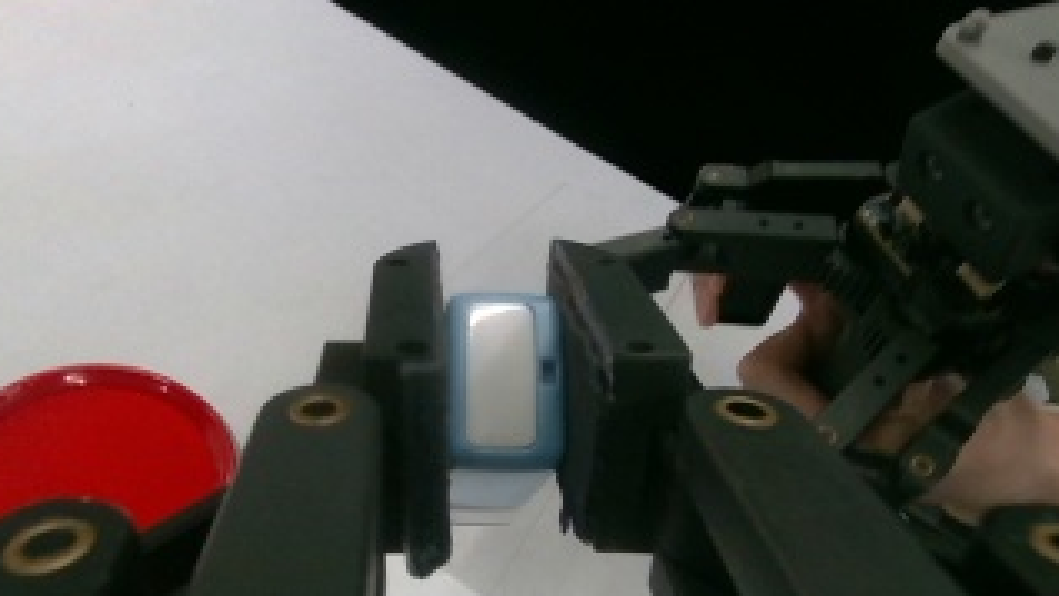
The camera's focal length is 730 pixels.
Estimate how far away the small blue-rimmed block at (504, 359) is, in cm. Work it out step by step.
Physical span ≈ 2.5 cm
Edge pixels: (504, 294), (504, 467)
Apparent span = 467 − 294 = 173 px
Depth = focal length × physical span ÷ apparent span = 730 × 2.5 ÷ 173 = 10.5 cm
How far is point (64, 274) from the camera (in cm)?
26.1
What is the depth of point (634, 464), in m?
0.091
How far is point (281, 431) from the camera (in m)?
0.076
